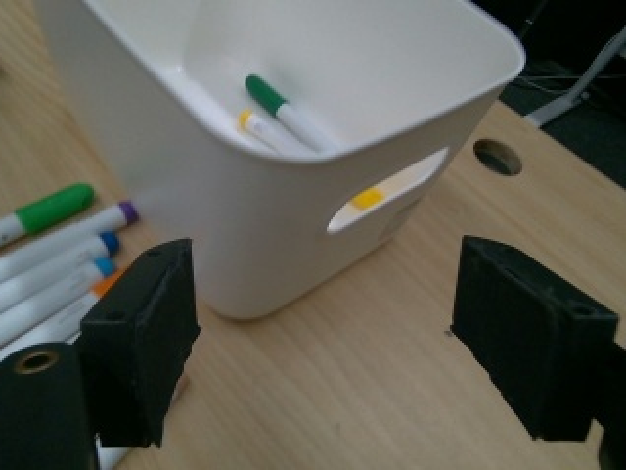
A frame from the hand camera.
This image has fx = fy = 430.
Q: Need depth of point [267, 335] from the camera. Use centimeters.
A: 25.4 cm.
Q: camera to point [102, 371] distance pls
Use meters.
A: 0.064 m.
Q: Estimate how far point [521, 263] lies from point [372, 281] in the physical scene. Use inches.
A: 8.4 in.
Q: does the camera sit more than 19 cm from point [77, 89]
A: Yes.
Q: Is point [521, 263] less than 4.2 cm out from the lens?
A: No.
